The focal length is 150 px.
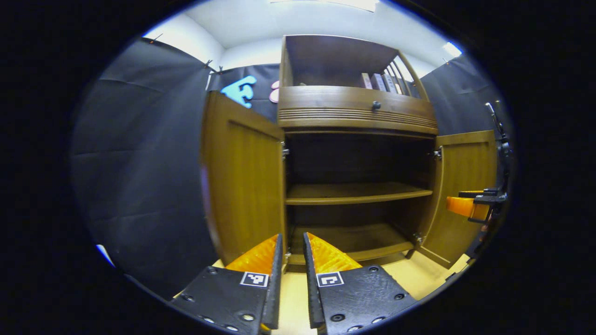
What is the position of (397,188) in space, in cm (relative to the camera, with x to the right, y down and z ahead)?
(37.4, 8.1, 45.8)

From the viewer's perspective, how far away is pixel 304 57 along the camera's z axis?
556 millimetres

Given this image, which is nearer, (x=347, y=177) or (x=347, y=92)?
(x=347, y=92)

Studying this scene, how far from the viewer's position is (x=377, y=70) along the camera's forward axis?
58.9 cm

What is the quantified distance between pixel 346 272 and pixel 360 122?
0.388 metres

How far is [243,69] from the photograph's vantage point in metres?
0.804

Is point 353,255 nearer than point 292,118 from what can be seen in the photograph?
No

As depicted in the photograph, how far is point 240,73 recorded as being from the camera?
0.802 m

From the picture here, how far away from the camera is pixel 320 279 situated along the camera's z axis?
0.197 feet

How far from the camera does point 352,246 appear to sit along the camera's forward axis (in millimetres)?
504

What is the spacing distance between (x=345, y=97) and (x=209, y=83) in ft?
3.230

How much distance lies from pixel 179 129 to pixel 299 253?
0.870 meters

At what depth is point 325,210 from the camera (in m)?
0.716

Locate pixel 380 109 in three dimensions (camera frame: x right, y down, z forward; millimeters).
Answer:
(242, -197, 350)

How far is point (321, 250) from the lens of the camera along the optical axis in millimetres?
99

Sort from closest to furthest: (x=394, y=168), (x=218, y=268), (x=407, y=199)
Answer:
(x=218, y=268) → (x=407, y=199) → (x=394, y=168)

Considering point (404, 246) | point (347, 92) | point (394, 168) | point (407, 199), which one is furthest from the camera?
point (394, 168)

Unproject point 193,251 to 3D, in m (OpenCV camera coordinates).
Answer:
(-0.638, 0.573, 0.614)

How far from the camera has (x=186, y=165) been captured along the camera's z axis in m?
0.639

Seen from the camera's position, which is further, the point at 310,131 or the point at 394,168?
the point at 394,168

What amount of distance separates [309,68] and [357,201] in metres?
0.792

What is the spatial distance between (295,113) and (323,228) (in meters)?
0.625

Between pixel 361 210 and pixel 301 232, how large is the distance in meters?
0.333
